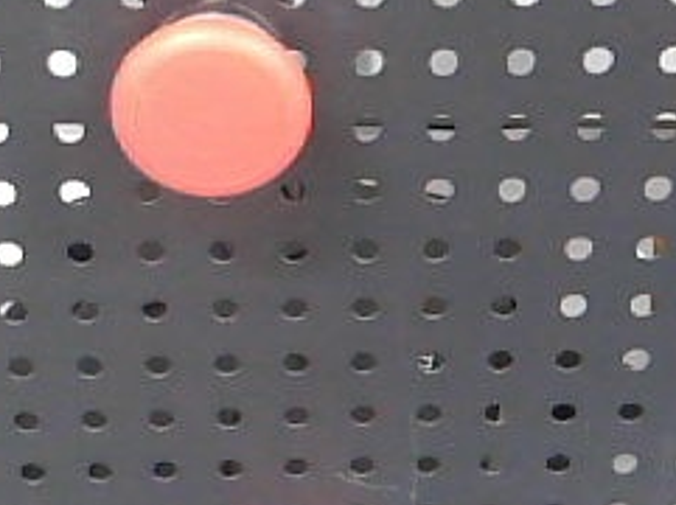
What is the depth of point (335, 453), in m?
0.33
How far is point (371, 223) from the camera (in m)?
0.30
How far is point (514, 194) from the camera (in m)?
0.30
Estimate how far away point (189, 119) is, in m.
0.27
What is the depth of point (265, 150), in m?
0.27
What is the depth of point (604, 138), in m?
0.29
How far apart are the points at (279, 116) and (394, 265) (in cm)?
6.1
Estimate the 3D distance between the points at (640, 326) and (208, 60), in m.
0.13
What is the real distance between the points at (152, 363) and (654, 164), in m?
0.12
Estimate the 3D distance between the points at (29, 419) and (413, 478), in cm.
9.4
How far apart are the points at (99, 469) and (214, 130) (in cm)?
11.3
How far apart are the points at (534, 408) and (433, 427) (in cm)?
2.4
